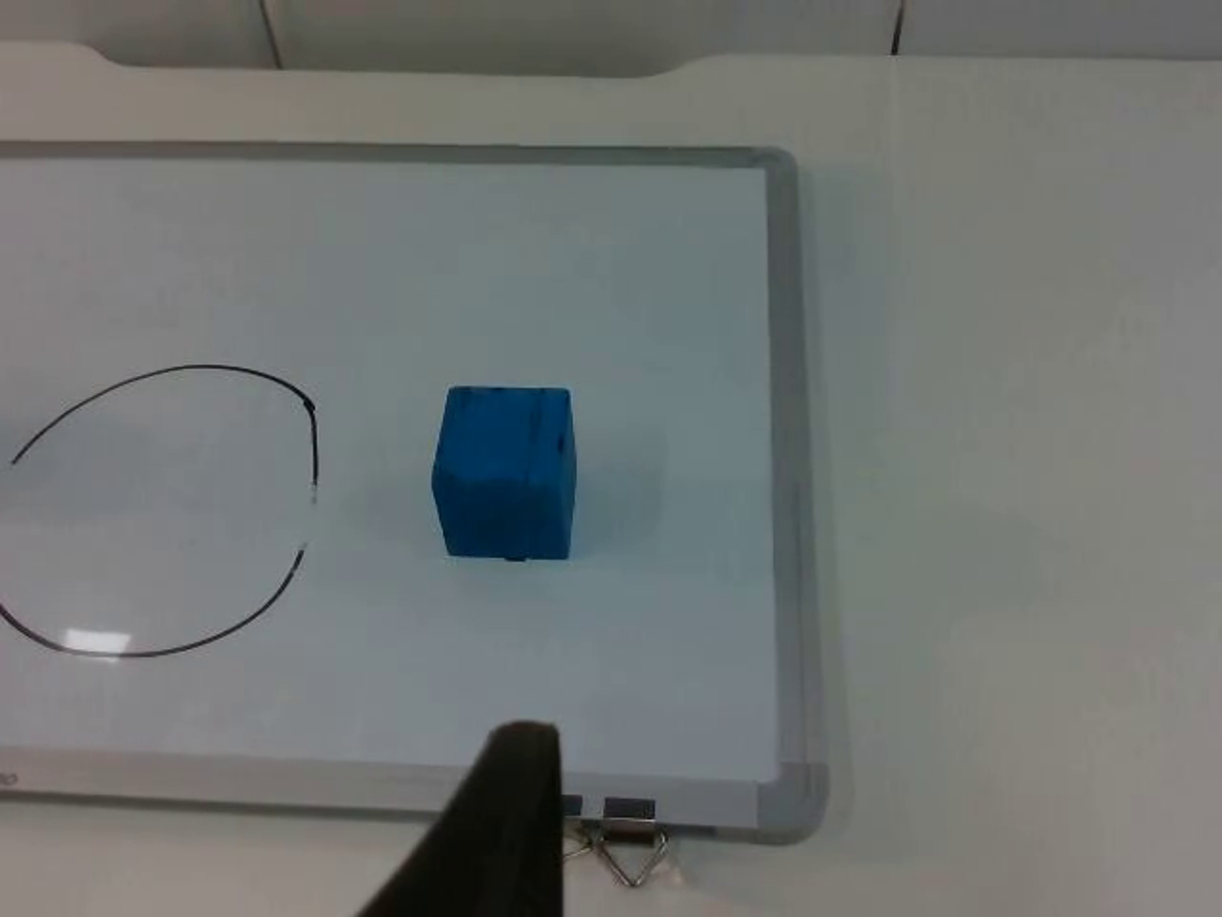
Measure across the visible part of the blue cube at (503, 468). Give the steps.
Actual size ≈ 6.7 cm
Endpoints: (502, 556), (505, 388)
Size in pixels = √((505 - 502)² + (556 - 388)²) = 168 px
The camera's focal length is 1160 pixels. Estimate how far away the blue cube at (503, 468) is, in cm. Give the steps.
Distance = focal length × actual size / size in pixels = 1160 × 6.7 / 168 = 46.3 cm
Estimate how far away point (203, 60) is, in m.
0.777
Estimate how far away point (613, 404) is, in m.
0.522
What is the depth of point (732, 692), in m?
0.427
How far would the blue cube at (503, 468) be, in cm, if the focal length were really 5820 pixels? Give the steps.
Distance = focal length × actual size / size in pixels = 5820 × 6.7 / 168 = 232.1 cm
